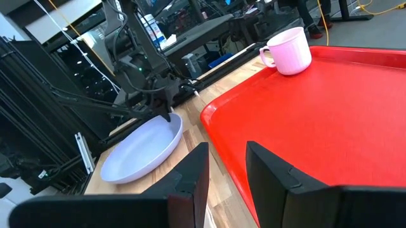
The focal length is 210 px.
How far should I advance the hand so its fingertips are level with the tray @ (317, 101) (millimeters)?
273 mm.
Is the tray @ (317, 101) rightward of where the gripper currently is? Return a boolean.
True
